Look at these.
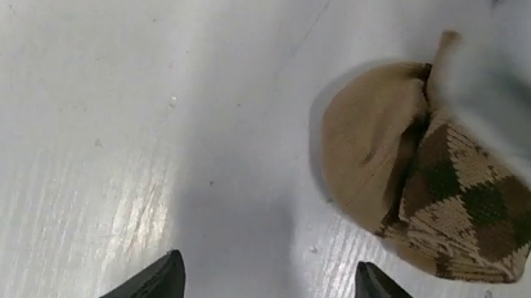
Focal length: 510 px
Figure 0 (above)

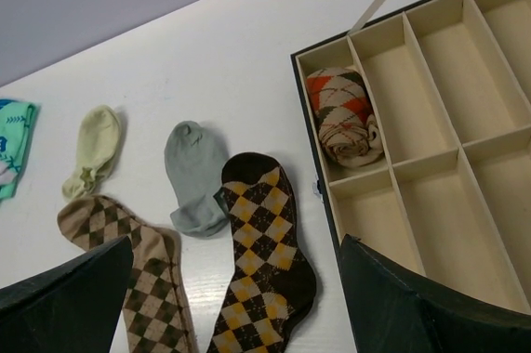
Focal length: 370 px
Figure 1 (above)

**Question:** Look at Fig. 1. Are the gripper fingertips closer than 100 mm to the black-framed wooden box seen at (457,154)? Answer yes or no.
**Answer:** no

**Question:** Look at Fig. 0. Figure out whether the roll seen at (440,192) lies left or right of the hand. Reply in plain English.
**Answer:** Aligning the TCP with the roll seen at (440,192) requires a shift to the right.

